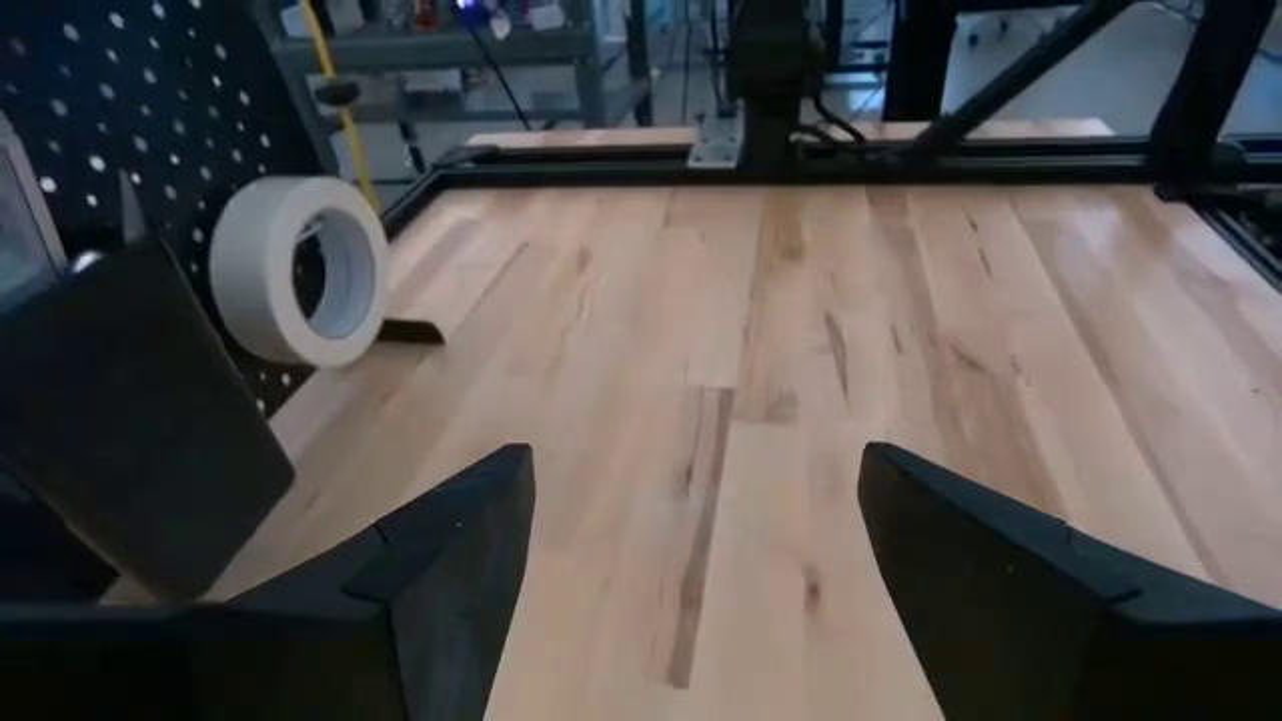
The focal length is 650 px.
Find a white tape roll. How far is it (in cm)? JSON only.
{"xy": [277, 203], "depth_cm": 35.1}
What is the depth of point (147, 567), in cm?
24.0
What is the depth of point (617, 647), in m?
0.284
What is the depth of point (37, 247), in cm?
20.1
